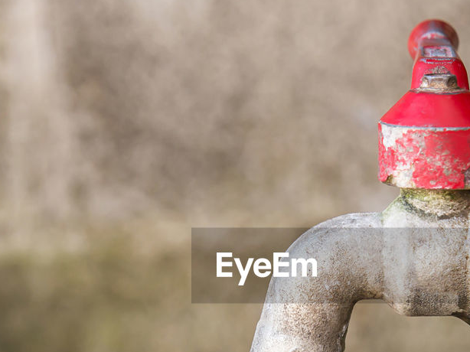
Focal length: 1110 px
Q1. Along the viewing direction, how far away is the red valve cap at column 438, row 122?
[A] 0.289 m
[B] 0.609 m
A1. A

